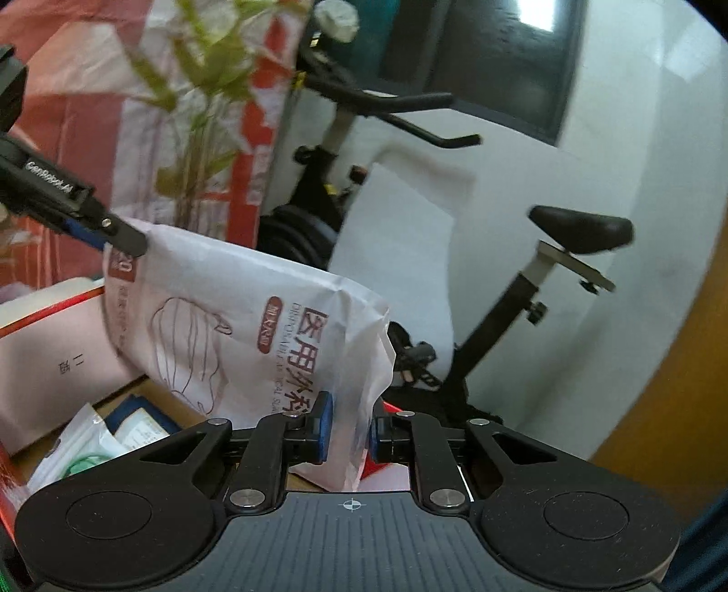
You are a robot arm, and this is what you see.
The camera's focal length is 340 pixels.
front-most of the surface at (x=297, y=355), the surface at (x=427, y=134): surface at (x=297, y=355)
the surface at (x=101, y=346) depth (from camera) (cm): 25.5
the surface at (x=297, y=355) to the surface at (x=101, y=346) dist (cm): 23.2
